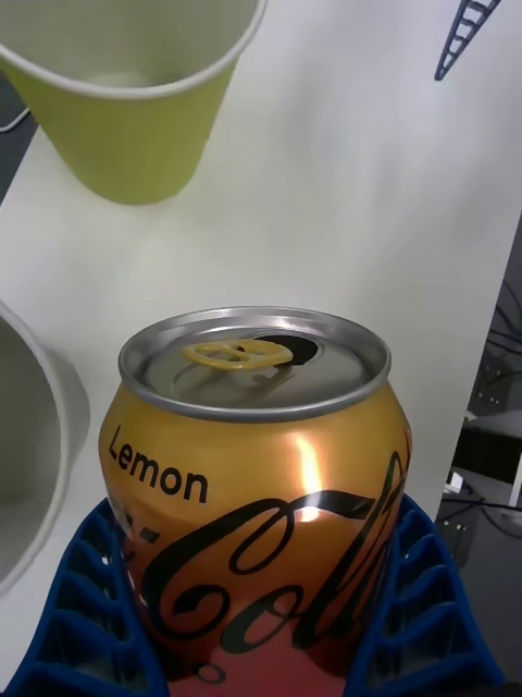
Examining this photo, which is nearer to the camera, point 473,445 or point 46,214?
point 46,214

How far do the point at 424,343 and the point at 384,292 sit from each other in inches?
3.41

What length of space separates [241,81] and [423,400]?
468 mm

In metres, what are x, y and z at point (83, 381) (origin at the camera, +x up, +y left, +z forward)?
(-0.033, 0.190, 0.458)

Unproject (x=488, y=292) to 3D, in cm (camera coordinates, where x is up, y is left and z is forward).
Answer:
(8.2, -32.0, 59.3)

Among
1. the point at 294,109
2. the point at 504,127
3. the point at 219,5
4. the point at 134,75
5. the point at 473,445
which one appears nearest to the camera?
the point at 219,5

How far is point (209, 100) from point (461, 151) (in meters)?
0.445

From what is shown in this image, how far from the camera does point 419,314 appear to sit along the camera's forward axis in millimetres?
564

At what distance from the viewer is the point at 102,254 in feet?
1.560

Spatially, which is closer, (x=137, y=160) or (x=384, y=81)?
(x=137, y=160)

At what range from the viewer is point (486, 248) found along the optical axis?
599 mm

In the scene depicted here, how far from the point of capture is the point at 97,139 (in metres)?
0.324

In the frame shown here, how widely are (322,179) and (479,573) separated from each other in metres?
1.334

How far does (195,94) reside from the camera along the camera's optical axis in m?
0.286

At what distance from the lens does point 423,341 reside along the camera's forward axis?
0.562 meters

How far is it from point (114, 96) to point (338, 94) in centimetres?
40.6

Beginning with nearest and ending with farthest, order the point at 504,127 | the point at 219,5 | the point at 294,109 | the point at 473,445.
1. the point at 219,5
2. the point at 294,109
3. the point at 504,127
4. the point at 473,445

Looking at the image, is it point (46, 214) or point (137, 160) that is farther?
point (46, 214)

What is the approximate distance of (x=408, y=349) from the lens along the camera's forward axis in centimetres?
55.6

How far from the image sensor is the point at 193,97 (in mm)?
288

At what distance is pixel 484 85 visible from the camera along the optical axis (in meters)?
0.625

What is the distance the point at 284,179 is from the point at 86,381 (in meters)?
0.339

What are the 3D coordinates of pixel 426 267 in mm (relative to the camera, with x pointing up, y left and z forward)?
(113, -225, 574)
